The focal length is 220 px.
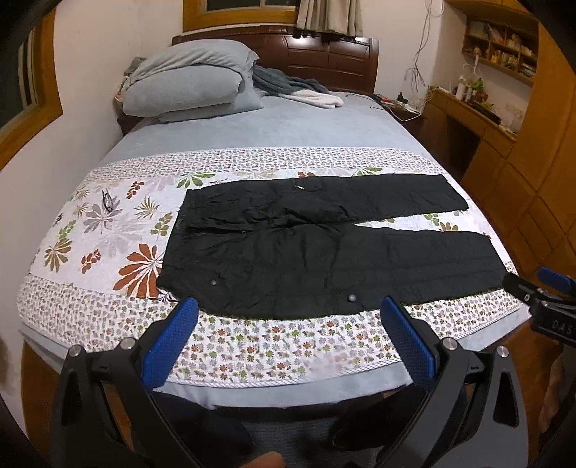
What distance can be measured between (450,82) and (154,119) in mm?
2747

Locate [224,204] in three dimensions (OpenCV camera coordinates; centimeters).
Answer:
(-17.1, -8.8, 57.1)

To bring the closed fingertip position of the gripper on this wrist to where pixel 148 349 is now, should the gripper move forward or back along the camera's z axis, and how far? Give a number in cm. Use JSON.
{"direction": "back", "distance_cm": 6.4}

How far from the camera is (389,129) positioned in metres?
1.079

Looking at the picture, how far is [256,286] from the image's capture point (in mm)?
415

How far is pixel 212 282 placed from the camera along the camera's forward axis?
1.348 feet

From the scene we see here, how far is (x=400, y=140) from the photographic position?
98.2cm

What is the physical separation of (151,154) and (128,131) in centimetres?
119.9

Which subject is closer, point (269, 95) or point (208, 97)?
point (208, 97)

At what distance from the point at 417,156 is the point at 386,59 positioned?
4.917 ft

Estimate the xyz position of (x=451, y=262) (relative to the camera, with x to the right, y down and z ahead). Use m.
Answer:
(0.425, 0.065, 0.465)

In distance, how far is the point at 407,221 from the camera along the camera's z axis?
1.863 feet

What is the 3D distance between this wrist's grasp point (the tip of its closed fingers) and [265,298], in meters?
0.284

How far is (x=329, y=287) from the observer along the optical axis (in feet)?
1.386

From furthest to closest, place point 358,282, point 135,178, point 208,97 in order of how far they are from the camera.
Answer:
1. point 208,97
2. point 135,178
3. point 358,282

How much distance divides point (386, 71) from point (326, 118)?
1.314 meters

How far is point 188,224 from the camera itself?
0.516m

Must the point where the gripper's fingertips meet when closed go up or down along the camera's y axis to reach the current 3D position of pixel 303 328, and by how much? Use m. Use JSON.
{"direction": "down", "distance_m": 0.129}

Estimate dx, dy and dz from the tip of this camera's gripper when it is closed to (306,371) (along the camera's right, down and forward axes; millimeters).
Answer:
(30, 195, 200)

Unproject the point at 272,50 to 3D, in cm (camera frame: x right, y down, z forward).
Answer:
(-13.4, -153.3, 134.5)

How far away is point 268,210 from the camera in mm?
542

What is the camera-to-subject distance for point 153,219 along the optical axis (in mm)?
542

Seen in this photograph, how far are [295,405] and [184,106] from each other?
4.256ft

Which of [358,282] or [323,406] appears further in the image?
[358,282]

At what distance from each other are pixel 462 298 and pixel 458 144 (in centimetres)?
224.7

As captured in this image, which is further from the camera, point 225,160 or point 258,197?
point 225,160

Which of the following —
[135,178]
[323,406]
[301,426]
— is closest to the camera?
[323,406]
